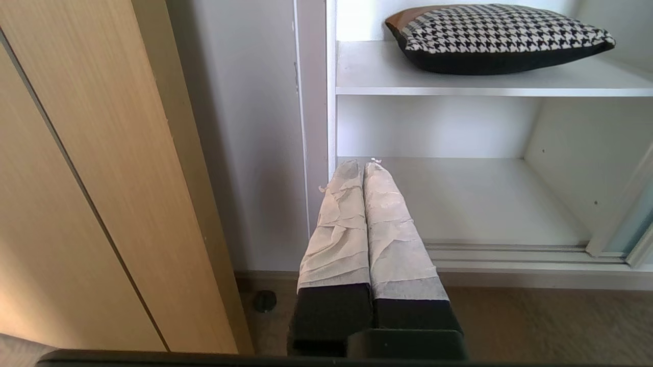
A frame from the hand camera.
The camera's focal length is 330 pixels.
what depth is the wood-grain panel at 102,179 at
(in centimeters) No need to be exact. 32
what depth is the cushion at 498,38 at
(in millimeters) 696
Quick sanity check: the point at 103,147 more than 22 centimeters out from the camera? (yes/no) Yes.
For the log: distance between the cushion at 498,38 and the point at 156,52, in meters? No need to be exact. 0.69
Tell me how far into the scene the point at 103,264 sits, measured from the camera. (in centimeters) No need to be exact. 41
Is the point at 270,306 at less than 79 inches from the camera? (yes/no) Yes.
